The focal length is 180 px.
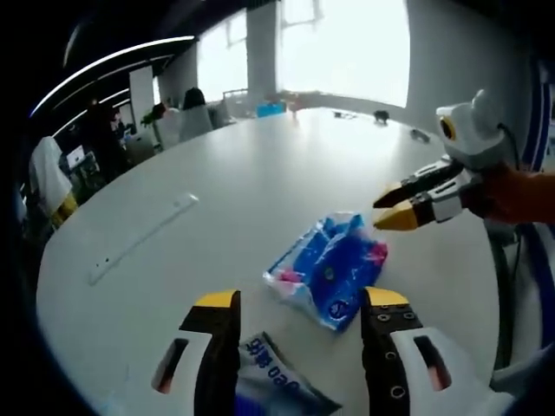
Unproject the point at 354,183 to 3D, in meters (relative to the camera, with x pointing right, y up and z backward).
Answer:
(0.126, 0.065, -0.377)

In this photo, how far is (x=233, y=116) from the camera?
55.41 inches

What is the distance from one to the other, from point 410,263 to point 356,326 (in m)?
0.121

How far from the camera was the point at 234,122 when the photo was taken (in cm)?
135.9

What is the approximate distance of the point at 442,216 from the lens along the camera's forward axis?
13.3 cm

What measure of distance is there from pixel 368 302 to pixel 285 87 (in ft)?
9.015

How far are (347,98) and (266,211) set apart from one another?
2134mm

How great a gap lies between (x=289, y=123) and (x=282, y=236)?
0.791 meters

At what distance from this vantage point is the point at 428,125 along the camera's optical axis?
142.5 cm

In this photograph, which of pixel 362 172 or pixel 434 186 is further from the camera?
pixel 362 172

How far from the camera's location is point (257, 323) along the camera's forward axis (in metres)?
0.161

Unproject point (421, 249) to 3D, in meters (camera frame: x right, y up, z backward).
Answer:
(0.193, -0.054, -0.229)

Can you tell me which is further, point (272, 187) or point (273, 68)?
point (273, 68)

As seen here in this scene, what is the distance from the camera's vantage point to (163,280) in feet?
0.623

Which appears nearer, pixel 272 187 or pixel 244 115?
pixel 272 187

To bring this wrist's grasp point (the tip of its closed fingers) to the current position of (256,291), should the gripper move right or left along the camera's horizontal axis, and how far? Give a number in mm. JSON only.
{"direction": "left", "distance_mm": 41}

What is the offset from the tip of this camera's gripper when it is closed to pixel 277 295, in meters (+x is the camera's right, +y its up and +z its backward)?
(-0.017, -0.039, -0.063)

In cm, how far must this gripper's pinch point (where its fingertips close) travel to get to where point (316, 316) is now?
6.1

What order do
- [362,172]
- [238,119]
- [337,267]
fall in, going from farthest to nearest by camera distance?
1. [238,119]
2. [362,172]
3. [337,267]

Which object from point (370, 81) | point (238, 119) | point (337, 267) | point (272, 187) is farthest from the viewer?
point (370, 81)

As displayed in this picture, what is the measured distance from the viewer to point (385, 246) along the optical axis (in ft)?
0.712

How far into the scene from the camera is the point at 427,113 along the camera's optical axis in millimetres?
1370

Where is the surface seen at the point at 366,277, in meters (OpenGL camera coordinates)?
(0.081, -0.074, -0.191)

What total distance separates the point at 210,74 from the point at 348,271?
415.7cm

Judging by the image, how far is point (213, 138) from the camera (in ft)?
2.373

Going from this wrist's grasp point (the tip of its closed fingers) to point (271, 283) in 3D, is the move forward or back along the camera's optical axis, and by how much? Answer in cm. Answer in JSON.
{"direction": "forward", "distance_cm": 6.0}

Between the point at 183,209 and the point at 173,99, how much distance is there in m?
5.575
